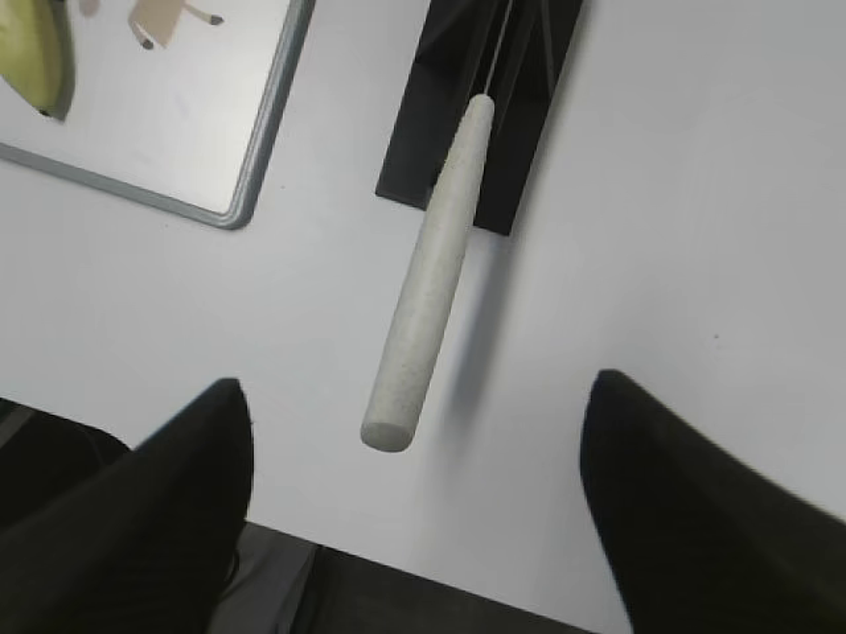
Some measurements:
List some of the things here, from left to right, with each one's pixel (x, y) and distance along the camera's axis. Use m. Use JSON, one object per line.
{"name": "yellow banana", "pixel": [31, 49], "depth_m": 0.318}
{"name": "white tray", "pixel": [176, 106], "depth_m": 0.347}
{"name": "white tapered rod", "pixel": [413, 345], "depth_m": 0.216}
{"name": "black holder block", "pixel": [456, 48], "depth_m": 0.302}

